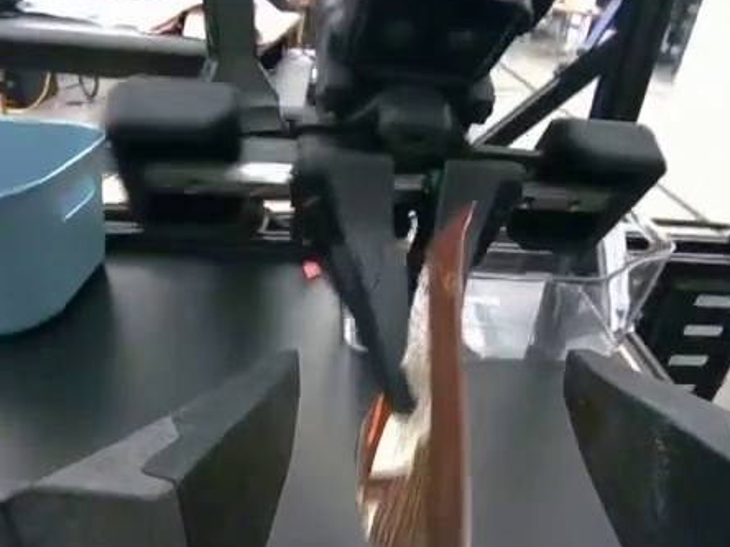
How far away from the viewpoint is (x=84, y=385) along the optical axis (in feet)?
1.207

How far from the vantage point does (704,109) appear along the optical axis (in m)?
3.518

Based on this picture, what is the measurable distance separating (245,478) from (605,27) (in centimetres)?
51.7

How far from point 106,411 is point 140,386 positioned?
0.027 meters

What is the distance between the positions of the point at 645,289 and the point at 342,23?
0.325 meters

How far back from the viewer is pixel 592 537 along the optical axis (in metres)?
0.287

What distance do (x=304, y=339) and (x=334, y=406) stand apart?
3.03 inches

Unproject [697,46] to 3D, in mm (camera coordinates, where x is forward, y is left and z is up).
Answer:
(3459, -2228, 1520)

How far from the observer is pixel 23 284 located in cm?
38.9

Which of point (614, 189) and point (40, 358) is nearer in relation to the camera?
point (614, 189)

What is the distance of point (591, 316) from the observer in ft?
1.526

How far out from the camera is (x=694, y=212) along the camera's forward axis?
9.061 feet

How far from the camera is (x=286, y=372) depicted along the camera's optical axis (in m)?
0.095

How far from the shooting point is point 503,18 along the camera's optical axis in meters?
0.151

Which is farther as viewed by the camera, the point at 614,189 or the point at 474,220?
the point at 614,189

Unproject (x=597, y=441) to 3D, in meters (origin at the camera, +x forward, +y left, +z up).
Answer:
(0.091, -0.041, -0.029)

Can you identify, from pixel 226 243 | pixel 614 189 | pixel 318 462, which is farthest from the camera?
pixel 226 243

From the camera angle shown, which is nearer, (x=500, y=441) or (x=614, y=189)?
(x=614, y=189)

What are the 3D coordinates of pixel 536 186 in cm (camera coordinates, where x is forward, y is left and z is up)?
(19.5, -6.4, 3.2)

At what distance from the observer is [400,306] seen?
15.1 cm

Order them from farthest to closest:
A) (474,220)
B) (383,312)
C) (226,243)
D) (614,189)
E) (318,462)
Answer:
1. (226,243)
2. (318,462)
3. (614,189)
4. (474,220)
5. (383,312)

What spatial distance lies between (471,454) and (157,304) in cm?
28.2

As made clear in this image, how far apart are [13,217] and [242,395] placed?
0.355 meters
